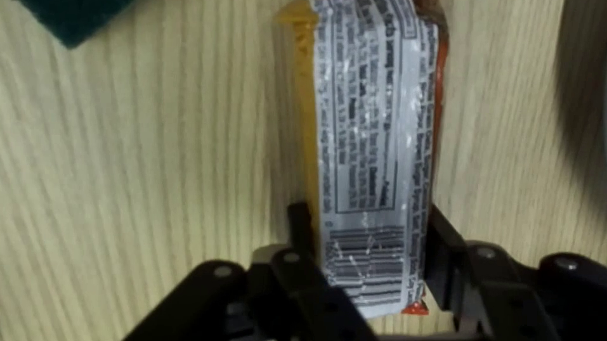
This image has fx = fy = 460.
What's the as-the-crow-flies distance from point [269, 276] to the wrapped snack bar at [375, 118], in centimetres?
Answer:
Around 5.2cm, point to point.
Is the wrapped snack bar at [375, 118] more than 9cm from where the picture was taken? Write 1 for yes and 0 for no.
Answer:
1
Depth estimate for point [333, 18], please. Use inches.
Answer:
Point [333, 18] sits about 4.9in away.
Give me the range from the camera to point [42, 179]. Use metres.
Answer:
Its depth is about 0.153m.
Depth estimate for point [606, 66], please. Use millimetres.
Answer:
The depth is 154mm.
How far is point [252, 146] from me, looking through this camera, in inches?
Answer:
About 6.2in from the camera.
